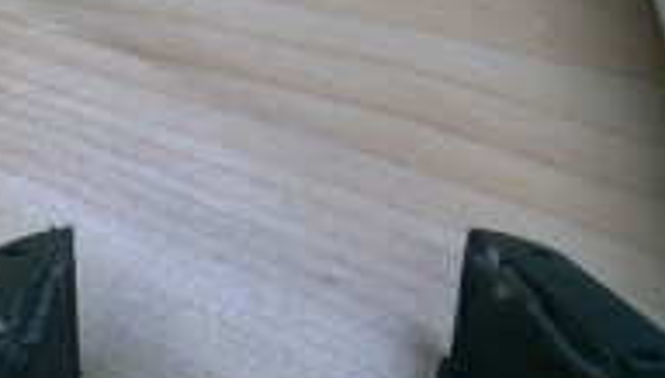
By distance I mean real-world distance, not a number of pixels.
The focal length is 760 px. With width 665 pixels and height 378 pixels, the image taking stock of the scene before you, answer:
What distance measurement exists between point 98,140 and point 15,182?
1.6 cm

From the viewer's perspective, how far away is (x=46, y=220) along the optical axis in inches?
4.54

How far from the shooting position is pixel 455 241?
124 mm

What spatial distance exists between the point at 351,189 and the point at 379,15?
0.132 ft

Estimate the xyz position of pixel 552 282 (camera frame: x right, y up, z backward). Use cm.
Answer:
(2.2, -1.0, -8.3)

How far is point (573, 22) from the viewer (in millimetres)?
155

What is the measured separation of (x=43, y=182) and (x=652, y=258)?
0.10m

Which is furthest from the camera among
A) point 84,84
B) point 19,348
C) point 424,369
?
point 84,84

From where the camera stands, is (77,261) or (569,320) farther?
(77,261)

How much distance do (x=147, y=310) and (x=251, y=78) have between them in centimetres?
4.9

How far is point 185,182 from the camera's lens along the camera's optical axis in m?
0.12

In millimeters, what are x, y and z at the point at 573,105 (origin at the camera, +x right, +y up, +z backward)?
(41, 14, -143)

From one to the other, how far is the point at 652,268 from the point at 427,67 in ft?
0.17

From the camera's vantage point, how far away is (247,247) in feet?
0.39

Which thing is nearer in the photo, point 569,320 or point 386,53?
point 569,320

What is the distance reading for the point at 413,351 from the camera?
11.2 cm

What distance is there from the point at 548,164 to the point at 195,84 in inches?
2.44

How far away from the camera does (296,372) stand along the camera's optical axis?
10.8 centimetres

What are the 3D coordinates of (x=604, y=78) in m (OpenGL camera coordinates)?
(0.048, 0.019, -0.148)

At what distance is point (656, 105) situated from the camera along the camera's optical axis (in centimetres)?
14.6

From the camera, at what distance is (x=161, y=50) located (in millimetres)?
138

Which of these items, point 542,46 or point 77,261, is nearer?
point 77,261

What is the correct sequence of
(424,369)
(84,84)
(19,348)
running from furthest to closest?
(84,84) → (424,369) → (19,348)
